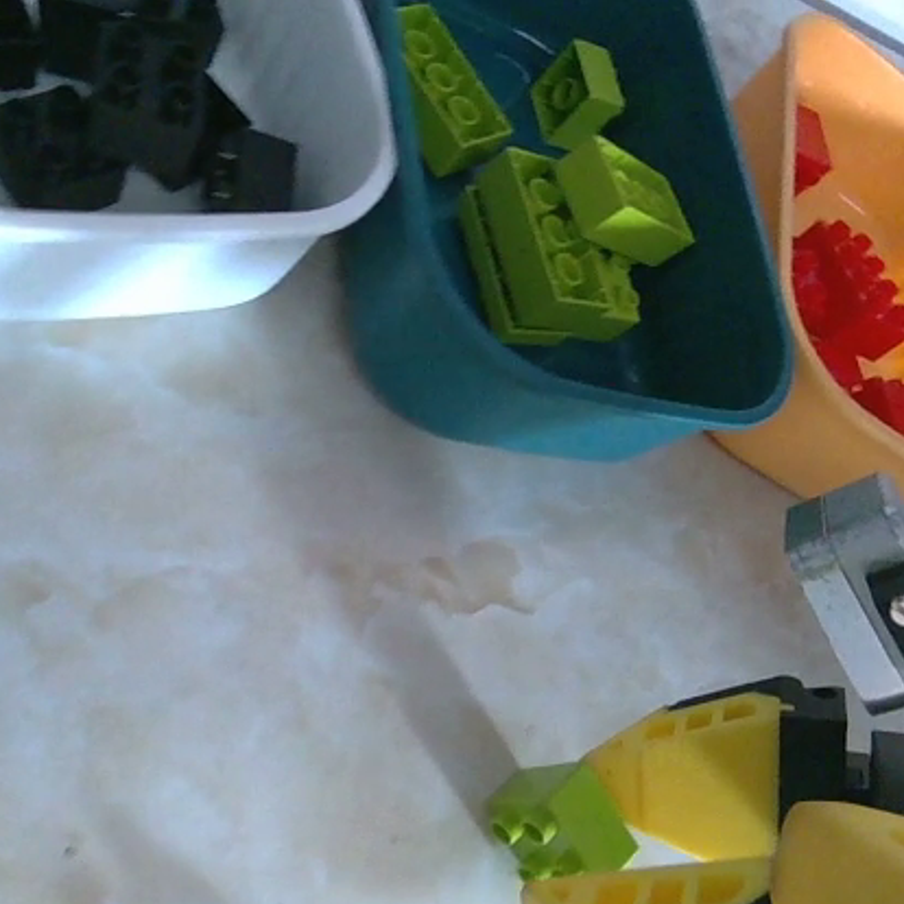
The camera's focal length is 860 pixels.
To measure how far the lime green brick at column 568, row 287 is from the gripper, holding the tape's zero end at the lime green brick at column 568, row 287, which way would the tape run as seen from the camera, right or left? Left.
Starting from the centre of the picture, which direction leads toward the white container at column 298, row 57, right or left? Left.
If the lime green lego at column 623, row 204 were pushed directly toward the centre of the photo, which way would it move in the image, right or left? Left.
